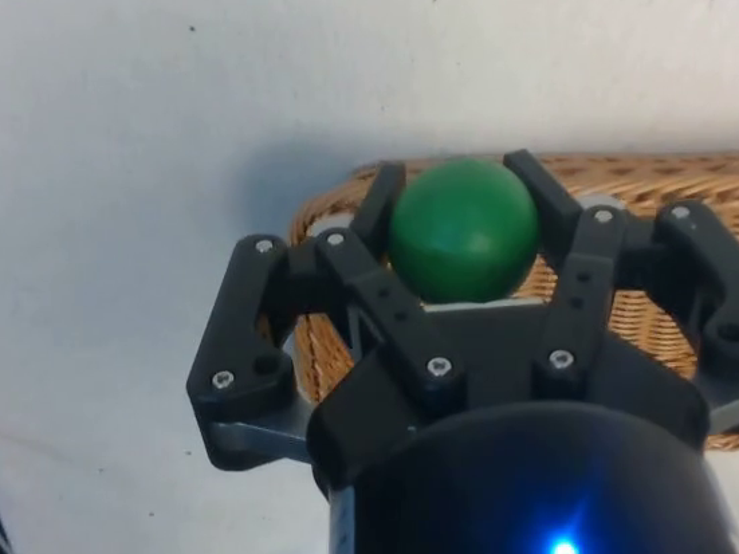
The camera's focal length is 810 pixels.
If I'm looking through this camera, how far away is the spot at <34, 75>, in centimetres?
40.3 centimetres
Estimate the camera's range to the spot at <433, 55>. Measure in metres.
0.394 metres
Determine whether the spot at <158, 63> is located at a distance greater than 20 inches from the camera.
no
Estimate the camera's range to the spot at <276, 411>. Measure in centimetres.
15.4 centimetres
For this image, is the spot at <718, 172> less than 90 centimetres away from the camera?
yes
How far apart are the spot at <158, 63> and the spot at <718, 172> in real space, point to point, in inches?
10.6 inches
